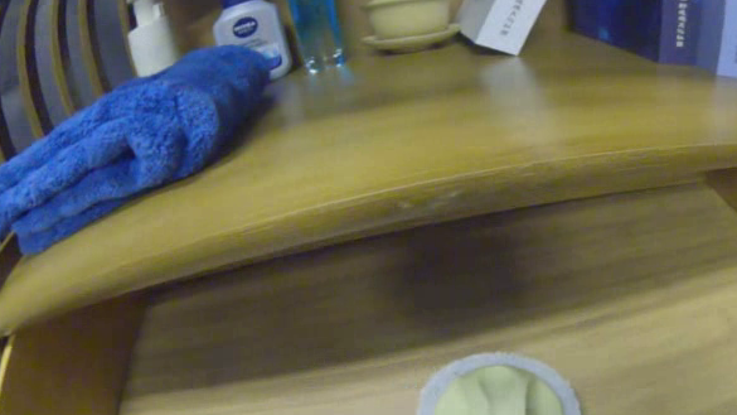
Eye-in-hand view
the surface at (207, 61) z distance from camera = 223mm
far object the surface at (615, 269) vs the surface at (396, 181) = The surface at (615, 269)
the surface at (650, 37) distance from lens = 228mm
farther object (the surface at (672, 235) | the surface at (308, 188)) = The surface at (672, 235)
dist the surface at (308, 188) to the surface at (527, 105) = 107mm
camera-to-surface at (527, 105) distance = 179mm
